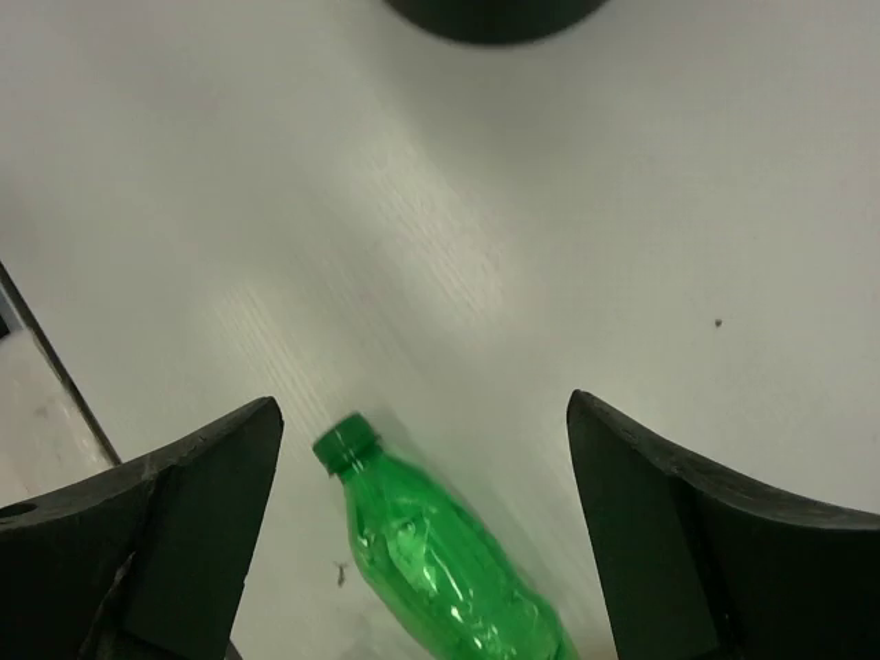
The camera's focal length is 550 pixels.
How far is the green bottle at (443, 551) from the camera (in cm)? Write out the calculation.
Physical size ≈ 5.8 cm
Edge pixels: (383, 602), (480, 521)
Apparent size = sqrt((480 - 383)^2 + (602 - 521)^2) = 126 px
Depth = focal length * physical size / apparent size = 550 * 5.8 / 126 = 25.3 cm
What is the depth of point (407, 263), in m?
0.310
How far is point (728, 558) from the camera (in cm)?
6.6
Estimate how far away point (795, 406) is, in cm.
29.0
